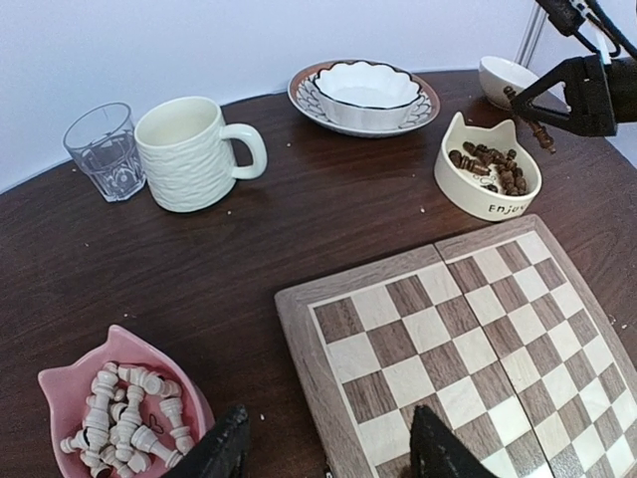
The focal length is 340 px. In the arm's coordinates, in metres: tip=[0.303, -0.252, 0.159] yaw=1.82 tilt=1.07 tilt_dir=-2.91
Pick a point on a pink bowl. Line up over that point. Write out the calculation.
Pink bowl: at (65, 385)
Spot straight below the gripper: (323, 446)
Offset right in the image ≈ -0.191 m
Offset up in the image ≈ 0.012 m
Image right, in the arm's axes = (cos(yaw), sin(yaw)) = (cos(1.82), sin(1.82)) = (-0.247, 0.969)
Image up, in the arm's axes = (-sin(yaw), cos(yaw)) = (-0.969, -0.247)
Move = offset right × image right + offset up × image up = -0.191 × (-0.247, 0.969) + 0.012 × (-0.969, -0.247) = (0.036, -0.188) m
Target = tip + move = (0.303, -0.252) + (0.036, -0.188) = (0.339, -0.440) m
Length of the move = √(0.036² + (-0.188)²) = 0.191 m
Lined up to begin with (within 0.02 m)? 0.191 ≥ 0.02, so no
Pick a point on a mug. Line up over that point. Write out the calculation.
Mug: at (189, 144)
Spot straight below the gripper: (323, 446)
Offset right in the image ≈ -0.124 m
Offset up in the image ≈ 0.222 m
Image right, in the arm's axes = (cos(yaw), sin(yaw)) = (cos(1.82), sin(1.82)) = (-0.247, 0.969)
Image up, in the arm's axes = (-sin(yaw), cos(yaw)) = (-0.969, -0.247)
Move = offset right × image right + offset up × image up = -0.124 × (-0.247, 0.969) + 0.222 × (-0.969, -0.247) = (-0.184, -0.175) m
Target = tip + move = (0.303, -0.252) + (-0.184, -0.175) = (0.119, -0.427) m
Length of the move = √((-0.184)² + (-0.175)²) = 0.254 m
Lined up to begin with (within 0.02 m)? 0.254 ≥ 0.02, so no
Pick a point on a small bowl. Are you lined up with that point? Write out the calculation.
Small bowl: at (461, 184)
Spot straight below the gripper: (323, 446)
Offset right in the image ≈ 0.139 m
Offset up in the image ≈ 0.238 m
Image right, in the arm's axes = (cos(yaw), sin(yaw)) = (cos(1.82), sin(1.82)) = (-0.247, 0.969)
Image up, in the arm's axes = (-sin(yaw), cos(yaw)) = (-0.969, -0.247)
Move = offset right × image right + offset up × image up = 0.139 × (-0.247, 0.969) + 0.238 × (-0.969, -0.247) = (-0.265, 0.076) m
Target = tip + move = (0.303, -0.252) + (-0.265, 0.076) = (0.038, -0.176) m
Length of the move = √((-0.265)² + 0.076²) = 0.276 m
Lined up (within 0.02 m)? 0.276 ≥ 0.02, so no
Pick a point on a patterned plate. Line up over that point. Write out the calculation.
Patterned plate: at (302, 90)
Spot straight below the gripper: (323, 446)
Offset right in the image ≈ -0.036 m
Offset up in the image ≈ 0.399 m
Image right, in the arm's axes = (cos(yaw), sin(yaw)) = (cos(1.82), sin(1.82)) = (-0.247, 0.969)
Image up, in the arm's axes = (-sin(yaw), cos(yaw)) = (-0.969, -0.247)
Move = offset right × image right + offset up × image up = -0.036 × (-0.247, 0.969) + 0.399 × (-0.969, -0.247) = (-0.378, -0.133) m
Target = tip + move = (0.303, -0.252) + (-0.378, -0.133) = (-0.075, -0.385) m
Length of the move = √((-0.378)² + (-0.133)²) = 0.401 m
Lined up to begin with (within 0.02 m)? 0.401 ≥ 0.02, so no
